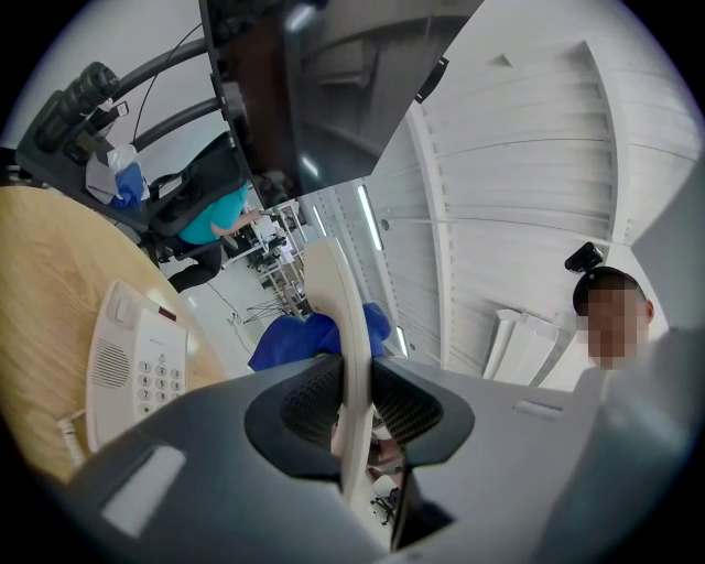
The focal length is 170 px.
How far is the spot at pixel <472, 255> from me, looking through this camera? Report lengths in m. 1.843 m
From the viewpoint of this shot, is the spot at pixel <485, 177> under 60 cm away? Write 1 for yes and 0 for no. 0
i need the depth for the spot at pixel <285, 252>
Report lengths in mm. 4179 mm
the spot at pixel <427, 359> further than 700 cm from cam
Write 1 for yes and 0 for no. 0
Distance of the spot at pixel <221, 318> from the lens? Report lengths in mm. 1561 mm
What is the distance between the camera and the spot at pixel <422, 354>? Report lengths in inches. 153.1 in
